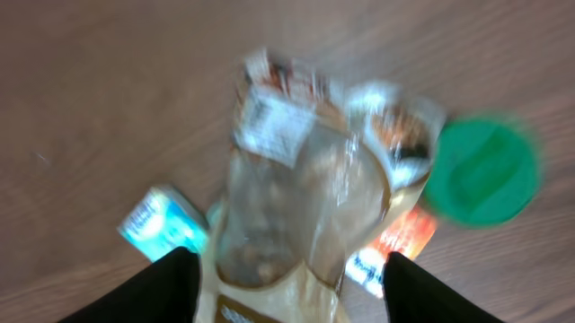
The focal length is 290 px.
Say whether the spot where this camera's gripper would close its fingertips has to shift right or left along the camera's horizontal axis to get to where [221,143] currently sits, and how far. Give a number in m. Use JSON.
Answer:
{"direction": "left", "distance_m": 0.059}

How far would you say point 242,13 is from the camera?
251 millimetres

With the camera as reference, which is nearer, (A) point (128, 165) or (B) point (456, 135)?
(B) point (456, 135)

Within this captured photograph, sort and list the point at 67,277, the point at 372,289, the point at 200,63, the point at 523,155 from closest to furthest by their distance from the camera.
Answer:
the point at 523,155, the point at 372,289, the point at 200,63, the point at 67,277

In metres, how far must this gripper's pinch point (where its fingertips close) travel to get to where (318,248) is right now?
0.090

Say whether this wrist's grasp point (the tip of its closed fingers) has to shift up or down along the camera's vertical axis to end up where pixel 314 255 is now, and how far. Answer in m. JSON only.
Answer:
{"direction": "down", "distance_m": 0.024}

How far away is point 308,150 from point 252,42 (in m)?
0.127

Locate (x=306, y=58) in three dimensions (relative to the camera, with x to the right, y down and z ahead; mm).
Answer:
(15, -89, 250)

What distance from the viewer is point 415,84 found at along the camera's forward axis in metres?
0.245

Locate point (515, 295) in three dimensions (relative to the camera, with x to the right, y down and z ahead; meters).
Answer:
(0.196, 0.116, 0.250)

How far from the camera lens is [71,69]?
26.6 centimetres

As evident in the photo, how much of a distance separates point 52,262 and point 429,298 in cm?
34.2

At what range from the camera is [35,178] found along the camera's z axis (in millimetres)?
275

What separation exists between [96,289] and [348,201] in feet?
0.857

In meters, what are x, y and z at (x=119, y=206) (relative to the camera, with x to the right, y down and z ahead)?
(-0.158, 0.041, 0.270)

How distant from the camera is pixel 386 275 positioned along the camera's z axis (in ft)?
0.311

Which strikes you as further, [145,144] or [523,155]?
[145,144]

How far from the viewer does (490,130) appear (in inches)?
6.42

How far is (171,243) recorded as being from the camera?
23.8cm

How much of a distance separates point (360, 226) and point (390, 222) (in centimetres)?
1.8

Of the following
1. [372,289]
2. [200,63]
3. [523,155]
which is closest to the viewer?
[523,155]

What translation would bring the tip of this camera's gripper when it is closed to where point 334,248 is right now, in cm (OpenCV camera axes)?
(2.9, 1.9, 8.3)

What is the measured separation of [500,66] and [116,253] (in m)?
0.379

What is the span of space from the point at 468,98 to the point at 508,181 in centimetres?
10.5

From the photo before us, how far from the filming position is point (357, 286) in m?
0.259

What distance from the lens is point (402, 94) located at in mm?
246

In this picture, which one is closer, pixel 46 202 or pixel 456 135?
pixel 456 135
